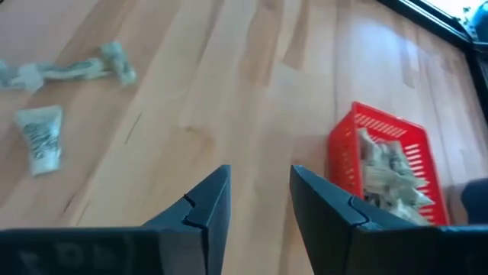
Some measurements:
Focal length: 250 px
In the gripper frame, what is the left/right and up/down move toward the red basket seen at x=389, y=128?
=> Move 0.164 m to the right and 0.040 m down.
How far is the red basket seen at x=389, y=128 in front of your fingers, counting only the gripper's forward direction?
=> That'd be 0.183 m.
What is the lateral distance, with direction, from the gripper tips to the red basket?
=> Something like 0.164 m to the right.
